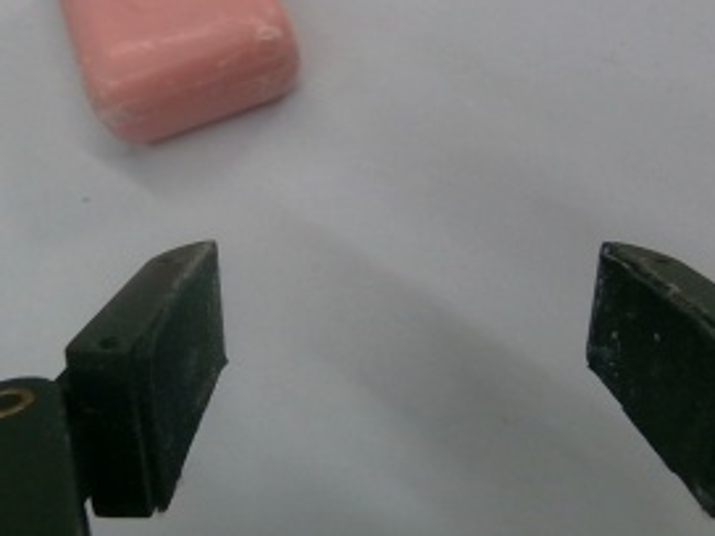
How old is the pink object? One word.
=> Unknown
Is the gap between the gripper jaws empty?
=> Yes, it's empty.
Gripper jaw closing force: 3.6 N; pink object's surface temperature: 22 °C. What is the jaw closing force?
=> 3.6 N
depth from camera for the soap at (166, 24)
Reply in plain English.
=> Approximately 13.3 centimetres.
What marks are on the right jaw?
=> The dark right jaw has small pale specks and scuffs on it.
